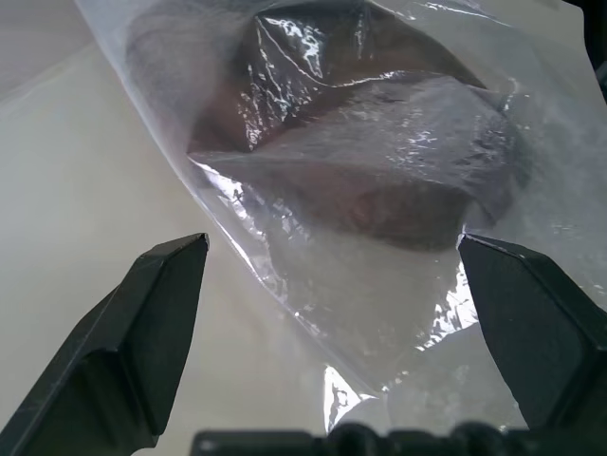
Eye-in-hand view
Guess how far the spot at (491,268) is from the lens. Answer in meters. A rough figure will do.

0.09 meters

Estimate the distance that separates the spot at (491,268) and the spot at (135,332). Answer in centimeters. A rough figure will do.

8 centimeters

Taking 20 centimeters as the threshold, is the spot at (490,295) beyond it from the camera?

no

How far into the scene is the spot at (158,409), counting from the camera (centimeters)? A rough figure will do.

7 centimeters

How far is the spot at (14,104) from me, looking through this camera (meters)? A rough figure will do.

0.19 meters

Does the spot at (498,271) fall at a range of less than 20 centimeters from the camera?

yes

